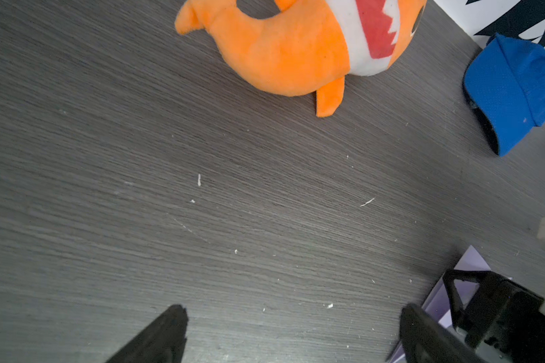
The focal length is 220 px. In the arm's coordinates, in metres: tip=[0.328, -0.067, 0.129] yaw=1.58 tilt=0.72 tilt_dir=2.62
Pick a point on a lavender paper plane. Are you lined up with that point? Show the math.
Lavender paper plane: pixel (435, 306)
Where the gripper would land if it went straight down: (236, 269)
Error right in the picture ≈ 0.261 m
Error up in the picture ≈ -0.065 m
Picture right, in the arm's axes = (cos(yaw), sin(yaw)) = (cos(1.58), sin(1.58)) = (-0.009, 1.000)
Picture up, in the arm's axes = (-sin(yaw), cos(yaw)) = (-1.000, -0.009)
Move = error right · picture right + error up · picture up = 0.261 · (-0.009, 1.000) + (-0.065) · (-1.000, -0.009) = (0.063, 0.262) m
Goal = tip + move = (0.328, -0.067) + (0.063, 0.262) = (0.391, 0.195) m
Distance to move = √(0.063² + 0.262²) = 0.269 m
Lined up (within 0.02 m)? 0.269 ≥ 0.02, so no
